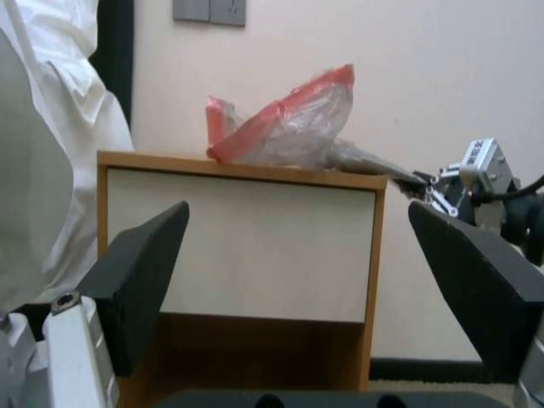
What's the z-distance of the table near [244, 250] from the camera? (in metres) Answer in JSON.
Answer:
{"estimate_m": 0.382}
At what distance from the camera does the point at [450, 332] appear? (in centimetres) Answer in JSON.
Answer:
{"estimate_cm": 77.2}
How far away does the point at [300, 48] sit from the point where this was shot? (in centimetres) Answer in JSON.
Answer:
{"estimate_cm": 68.5}
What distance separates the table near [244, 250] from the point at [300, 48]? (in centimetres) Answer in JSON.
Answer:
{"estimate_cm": 46.3}
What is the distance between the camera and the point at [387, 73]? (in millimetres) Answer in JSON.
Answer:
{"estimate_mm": 701}
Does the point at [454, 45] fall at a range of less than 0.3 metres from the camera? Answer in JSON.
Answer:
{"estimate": false}
